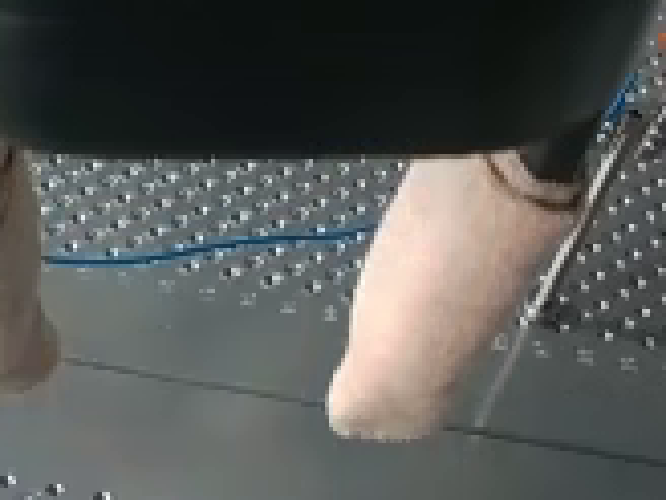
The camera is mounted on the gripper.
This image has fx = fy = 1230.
Q1. What is the distance between the camera and the spot at (643, 351)?
A) 0.61 m B) 0.35 m C) 0.20 m
A1. A) 0.61 m

Q2. What is the distance between the camera and the spot at (590, 412)?
A) 0.28 m B) 1.22 m C) 0.58 m D) 2.58 m
A2. C) 0.58 m

Q3. What is the distance between the camera and the spot at (578, 404)?
A) 0.37 m B) 0.58 m C) 0.24 m D) 0.91 m
A3. B) 0.58 m

Q4. What is the distance between the camera and the spot at (127, 441)?
A) 0.24 m B) 0.11 m C) 0.52 m
A4. C) 0.52 m

